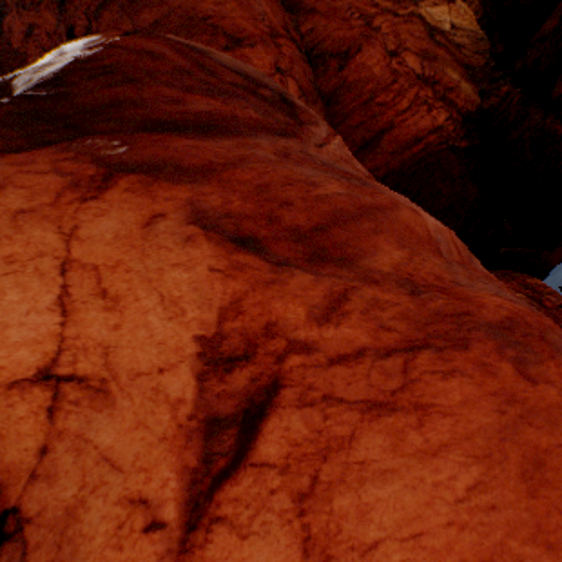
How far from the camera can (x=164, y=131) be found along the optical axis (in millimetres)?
10654

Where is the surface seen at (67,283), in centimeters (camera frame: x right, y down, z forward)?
(-278, 3, 789)

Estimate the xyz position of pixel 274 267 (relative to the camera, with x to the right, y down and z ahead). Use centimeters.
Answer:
(-7, -20, 827)

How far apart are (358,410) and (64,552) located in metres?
3.57

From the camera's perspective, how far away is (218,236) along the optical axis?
8.29 meters

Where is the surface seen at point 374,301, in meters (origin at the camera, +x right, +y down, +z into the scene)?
(1.36, 0.30, 8.24)

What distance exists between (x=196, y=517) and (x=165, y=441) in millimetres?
1008

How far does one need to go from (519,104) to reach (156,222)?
15.1 meters

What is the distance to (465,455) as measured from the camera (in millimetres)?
6827

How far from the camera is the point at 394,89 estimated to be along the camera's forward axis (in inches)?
835

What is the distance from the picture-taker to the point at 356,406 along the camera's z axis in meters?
7.13

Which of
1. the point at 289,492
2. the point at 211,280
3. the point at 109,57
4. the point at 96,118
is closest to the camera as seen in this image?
the point at 289,492

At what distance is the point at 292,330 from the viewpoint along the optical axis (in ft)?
24.8

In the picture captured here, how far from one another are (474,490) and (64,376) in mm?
5159

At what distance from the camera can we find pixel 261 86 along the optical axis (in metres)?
14.0

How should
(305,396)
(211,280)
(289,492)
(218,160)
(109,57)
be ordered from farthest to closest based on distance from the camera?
(109,57)
(218,160)
(211,280)
(305,396)
(289,492)

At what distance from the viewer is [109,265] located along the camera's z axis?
7.99 meters

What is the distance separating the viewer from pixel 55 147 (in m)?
9.52

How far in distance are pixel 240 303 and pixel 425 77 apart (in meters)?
17.2

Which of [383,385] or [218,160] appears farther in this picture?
[218,160]

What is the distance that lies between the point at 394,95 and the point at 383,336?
51.1 feet

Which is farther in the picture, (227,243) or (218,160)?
(218,160)

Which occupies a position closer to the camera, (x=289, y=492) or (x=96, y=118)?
(x=289, y=492)
